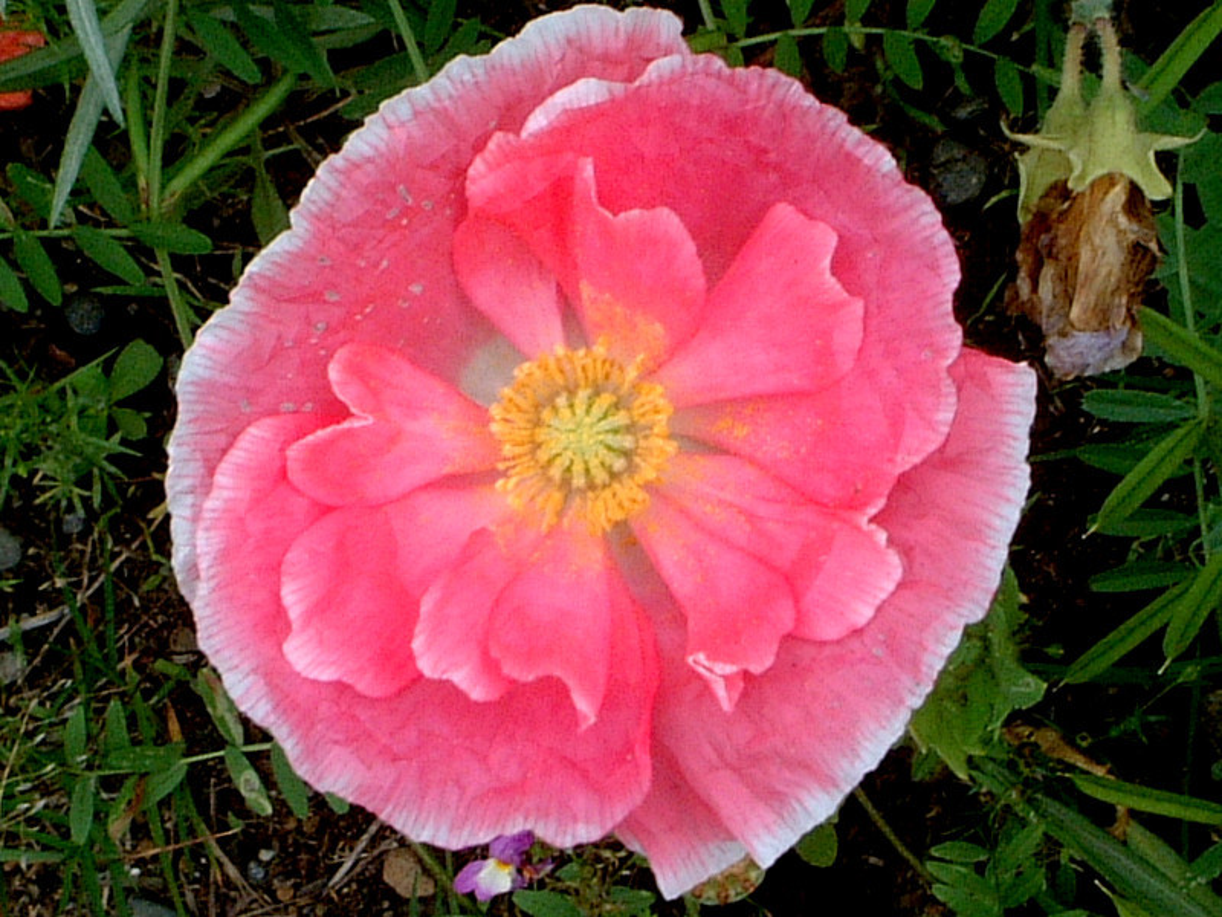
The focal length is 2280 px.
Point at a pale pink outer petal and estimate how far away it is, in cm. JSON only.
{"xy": [378, 245], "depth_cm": 21.8}
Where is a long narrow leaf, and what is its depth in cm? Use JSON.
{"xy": [83, 129], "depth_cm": 23.3}
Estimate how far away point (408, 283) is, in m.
0.23
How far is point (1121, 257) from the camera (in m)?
0.22
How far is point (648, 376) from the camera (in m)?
0.24
